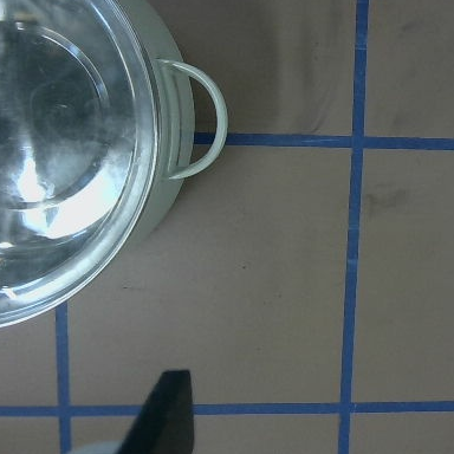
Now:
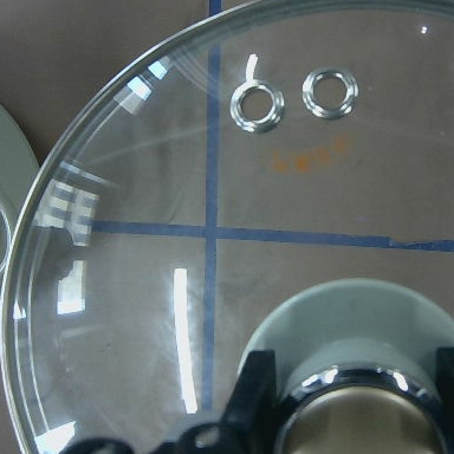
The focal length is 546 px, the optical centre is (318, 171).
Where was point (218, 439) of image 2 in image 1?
on the gripper
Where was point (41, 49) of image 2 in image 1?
out of view
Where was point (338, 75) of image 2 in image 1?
out of view
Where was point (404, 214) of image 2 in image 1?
out of view
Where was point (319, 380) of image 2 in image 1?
out of view
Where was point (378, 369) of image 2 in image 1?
out of view
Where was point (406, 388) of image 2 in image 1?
out of view
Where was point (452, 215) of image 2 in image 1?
out of view
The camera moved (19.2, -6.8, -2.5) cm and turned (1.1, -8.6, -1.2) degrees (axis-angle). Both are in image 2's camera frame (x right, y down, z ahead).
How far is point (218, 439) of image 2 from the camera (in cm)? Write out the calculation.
Same point in image 1: it moves with the camera, so can't triangulate
Depth by eye ≈ 10.7 cm
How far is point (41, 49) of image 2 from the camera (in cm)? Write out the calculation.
Same point in image 1: out of view, so can't triangulate
Depth by eye ≈ 45.9 cm
